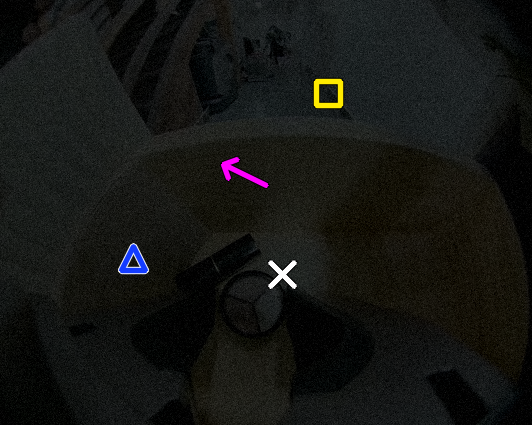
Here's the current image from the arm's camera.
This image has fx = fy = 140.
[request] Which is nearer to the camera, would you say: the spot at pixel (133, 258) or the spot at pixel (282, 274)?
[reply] the spot at pixel (133, 258)
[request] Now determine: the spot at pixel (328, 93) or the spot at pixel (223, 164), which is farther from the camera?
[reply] the spot at pixel (328, 93)
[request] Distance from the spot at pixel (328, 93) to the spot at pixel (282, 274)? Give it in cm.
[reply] 221.5 cm
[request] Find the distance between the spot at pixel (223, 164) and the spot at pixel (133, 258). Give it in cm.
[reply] 7.8 cm
